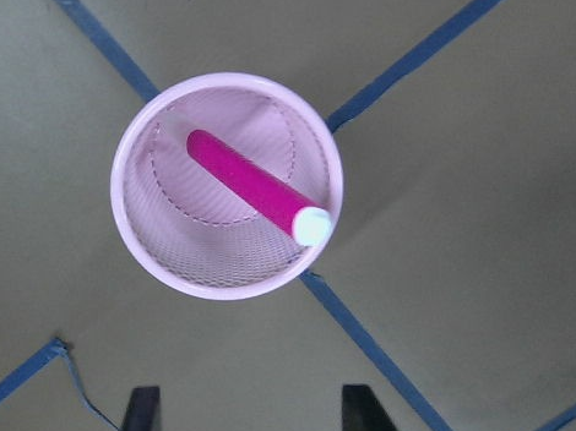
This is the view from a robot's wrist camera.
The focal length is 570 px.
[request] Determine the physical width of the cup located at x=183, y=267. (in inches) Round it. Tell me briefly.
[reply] Approximately 4 inches.
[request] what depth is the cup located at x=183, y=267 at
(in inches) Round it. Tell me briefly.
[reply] About 10 inches.
